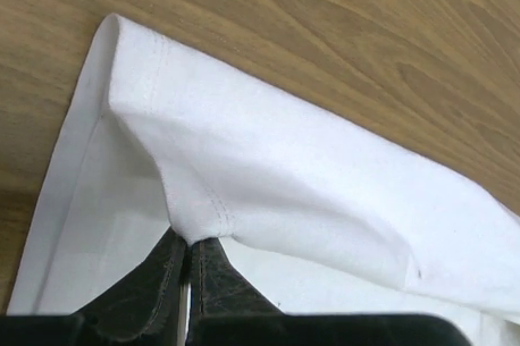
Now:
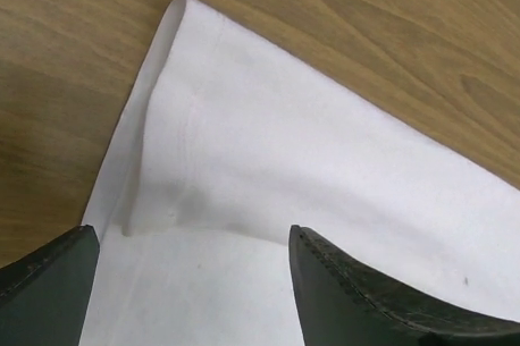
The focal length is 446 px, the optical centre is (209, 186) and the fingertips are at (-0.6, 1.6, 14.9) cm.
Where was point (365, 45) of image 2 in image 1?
[305, 37]
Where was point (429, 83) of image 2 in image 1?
[369, 73]
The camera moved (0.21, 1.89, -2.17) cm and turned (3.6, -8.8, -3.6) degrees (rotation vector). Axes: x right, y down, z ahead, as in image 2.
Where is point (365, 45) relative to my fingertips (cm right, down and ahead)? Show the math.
Same point in image 1: (305, 37)
Lens distortion: small
Corrected for the turn = (305, 37) rotated by (-3.6, 8.8, 3.6) degrees = (386, 70)
Disparity in y = 70 - 45 = 25 px
Pixels from centre = 70 - 186 = -116 px
Depth = (focal length * move down - pixels from centre * move ahead) / disparity = (446 * 1.89 - (-116) * (-2.17)) / 25 = (842.94 - 251.72) / 25 = 591.22 / 25 = 23.6 cm
Right of the camera = (x - centre x) * depth / focal length = (365 - 209) * 23.6 / 446 = 8.3 cm
Down from the camera = (y - centre y) * depth / focal length = (45 - 186) * 23.6 / 446 = -7.5 cm
From the fingertips = (right, down, depth) - fingertips = (8.3, -7.5, 23.6) - (-0.6, 1.6, 14.9) = (8.9, -9.1, 8.7) cm
Between the fingers? no
